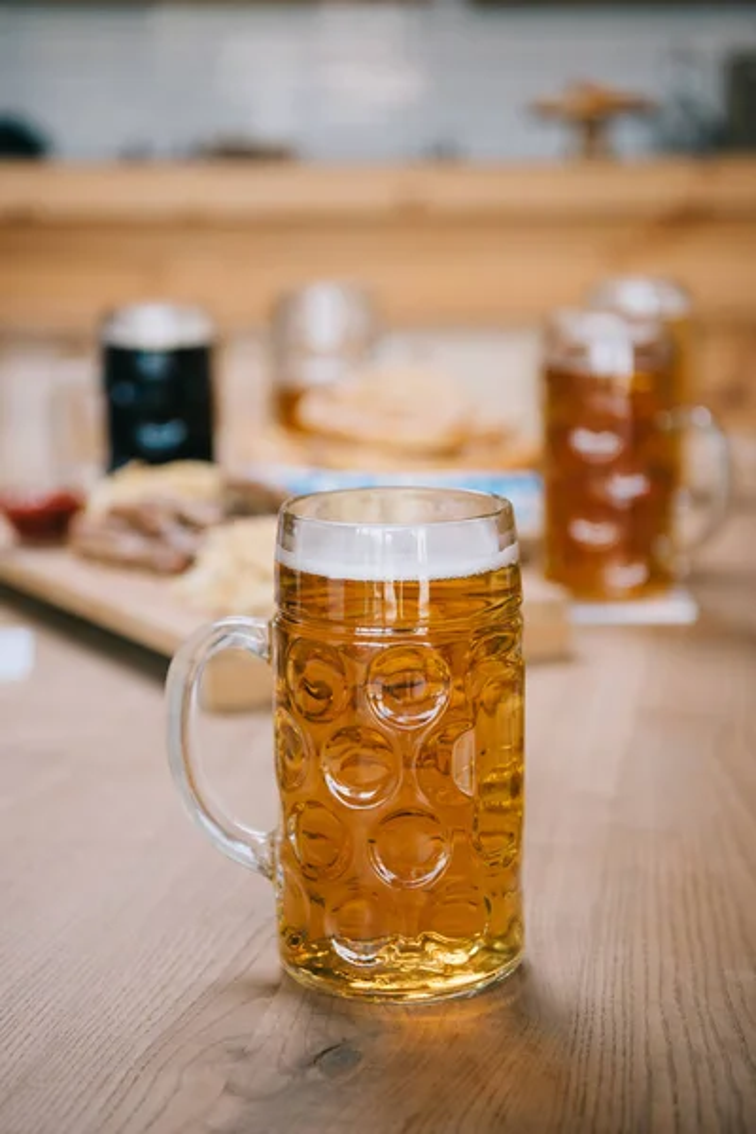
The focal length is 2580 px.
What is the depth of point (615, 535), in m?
1.757
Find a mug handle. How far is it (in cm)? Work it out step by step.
Position in the image: (184, 745)
Edges: (205, 626), (223, 853)
Size in pixels = √((223 - 205)² + (853 - 626)²) = 228 px
Real size ≈ 9.5 cm
Distance = focal length · real size / size in pixels = 2580 · 9.5 / 228 = 107.5 cm
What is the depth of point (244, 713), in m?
1.494
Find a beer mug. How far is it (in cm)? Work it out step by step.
Position in the image: (384, 741)
Edges: (380, 488), (388, 998)
Size in pixels = √((388 - 380)² + (998 - 488)²) = 510 px
Real size ≈ 20.5 cm
Distance = focal length · real size / size in pixels = 2580 · 20.5 / 510 = 103.7 cm
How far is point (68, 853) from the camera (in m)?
1.220
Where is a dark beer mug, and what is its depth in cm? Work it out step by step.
Position in the image: (157, 384)
Edges: (155, 303), (161, 463)
Size in pixels = √((161 - 155)² + (463 - 303)²) = 160 px
Real size ≈ 12.9 cm
Distance = focal length · real size / size in pixels = 2580 · 12.9 / 160 = 208.0 cm
